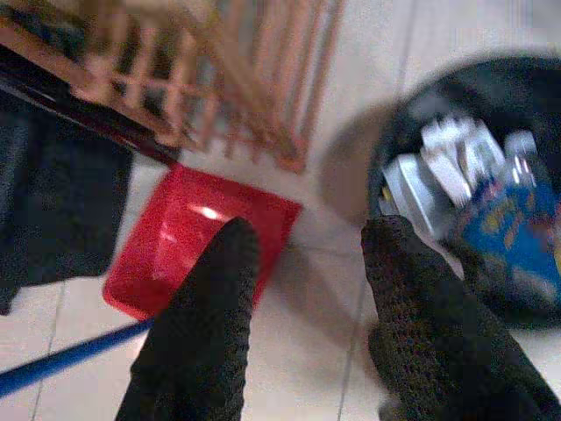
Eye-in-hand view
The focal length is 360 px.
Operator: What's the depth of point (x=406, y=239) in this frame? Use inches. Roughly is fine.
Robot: 3 in
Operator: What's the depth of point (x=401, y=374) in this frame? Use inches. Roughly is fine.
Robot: 3 in
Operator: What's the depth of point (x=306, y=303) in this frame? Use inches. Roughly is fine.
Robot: 24 in
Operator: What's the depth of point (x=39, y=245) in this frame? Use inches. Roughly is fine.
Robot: 20 in
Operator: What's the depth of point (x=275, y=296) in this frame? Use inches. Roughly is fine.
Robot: 24 in
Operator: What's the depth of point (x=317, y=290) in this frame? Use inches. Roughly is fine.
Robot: 23 in
